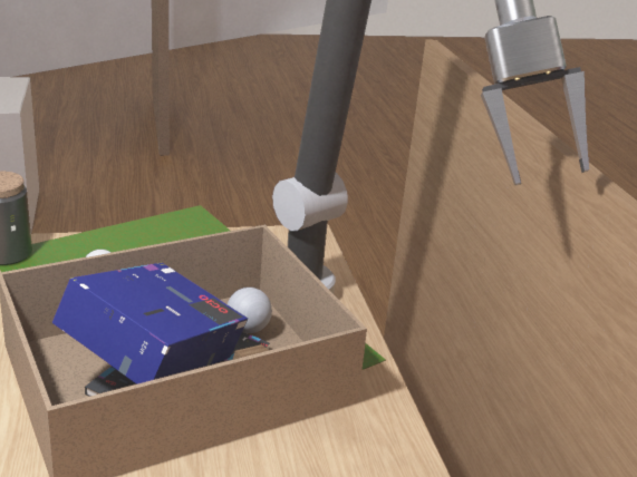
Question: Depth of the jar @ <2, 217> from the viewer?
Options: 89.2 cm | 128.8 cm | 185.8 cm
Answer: 128.8 cm

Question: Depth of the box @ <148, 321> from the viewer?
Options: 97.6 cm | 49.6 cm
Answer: 97.6 cm

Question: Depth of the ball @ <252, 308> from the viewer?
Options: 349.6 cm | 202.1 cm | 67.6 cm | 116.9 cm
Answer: 116.9 cm

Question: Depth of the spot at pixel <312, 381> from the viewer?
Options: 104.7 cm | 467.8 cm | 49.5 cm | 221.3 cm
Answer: 104.7 cm

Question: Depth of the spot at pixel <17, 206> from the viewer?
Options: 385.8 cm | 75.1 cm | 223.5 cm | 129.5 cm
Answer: 129.5 cm

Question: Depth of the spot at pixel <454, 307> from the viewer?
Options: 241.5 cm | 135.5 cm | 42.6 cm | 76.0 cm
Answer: 135.5 cm

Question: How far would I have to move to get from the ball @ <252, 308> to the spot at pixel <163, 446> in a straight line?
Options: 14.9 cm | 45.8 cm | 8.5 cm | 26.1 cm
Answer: 26.1 cm

